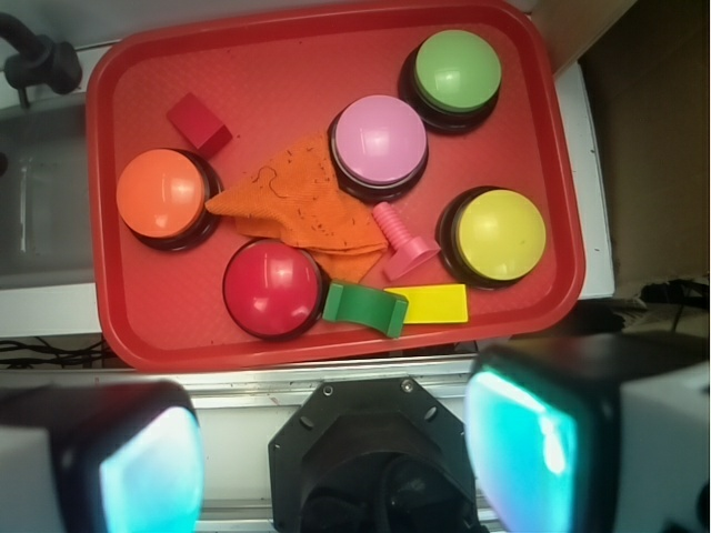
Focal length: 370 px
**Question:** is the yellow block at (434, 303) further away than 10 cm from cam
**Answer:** yes

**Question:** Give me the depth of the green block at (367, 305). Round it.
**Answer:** 28 cm

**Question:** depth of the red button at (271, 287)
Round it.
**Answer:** 27 cm

